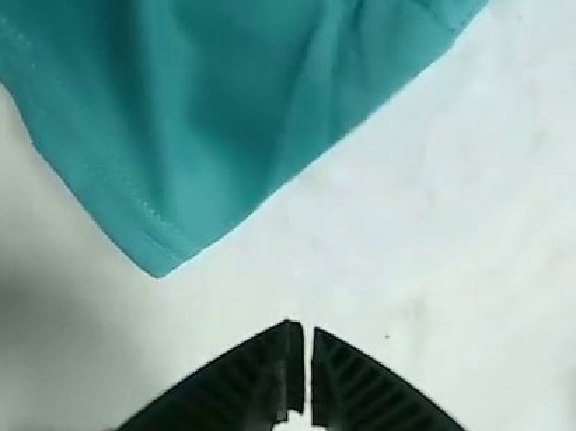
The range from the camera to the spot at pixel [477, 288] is 18.8 centimetres.
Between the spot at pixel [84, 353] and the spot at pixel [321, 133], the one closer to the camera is the spot at pixel [321, 133].
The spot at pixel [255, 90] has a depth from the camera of 15.9 centimetres.
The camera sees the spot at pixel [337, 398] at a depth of 10.9 centimetres.
